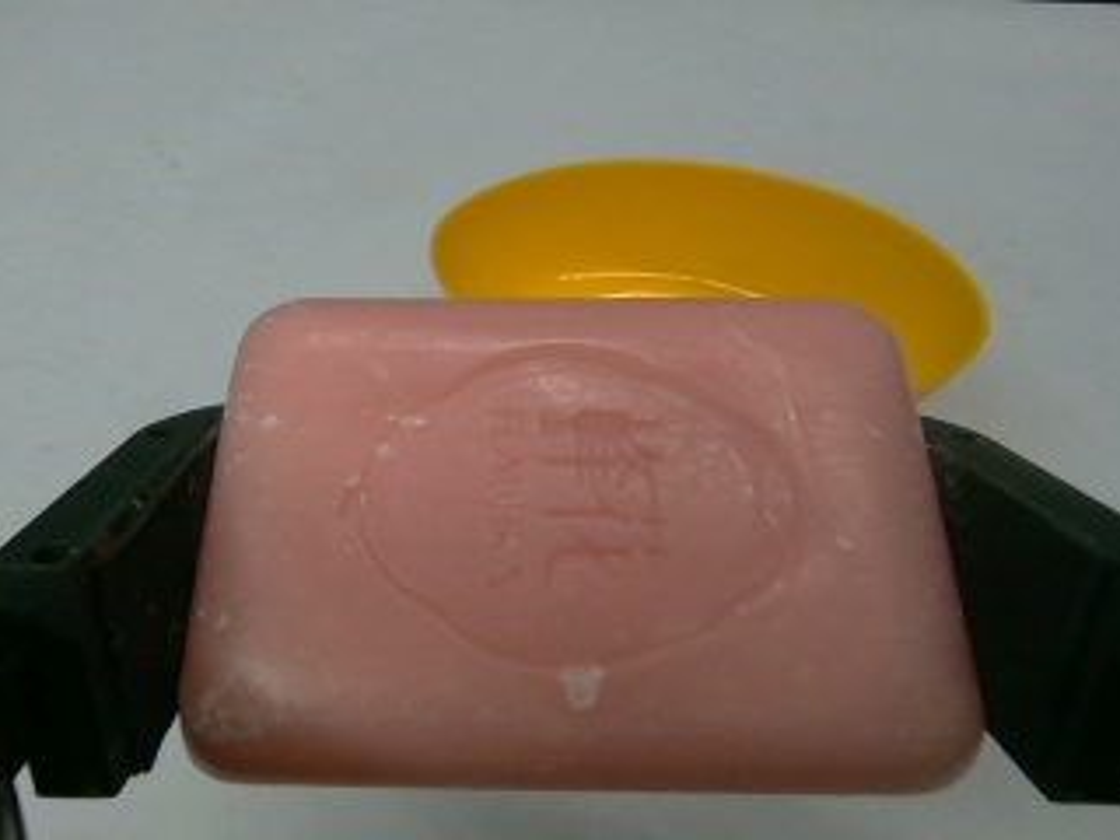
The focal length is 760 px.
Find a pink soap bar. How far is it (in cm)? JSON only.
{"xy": [575, 568], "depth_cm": 7.1}
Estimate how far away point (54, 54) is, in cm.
43.0
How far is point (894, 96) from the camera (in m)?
0.29
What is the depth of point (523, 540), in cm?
7.3
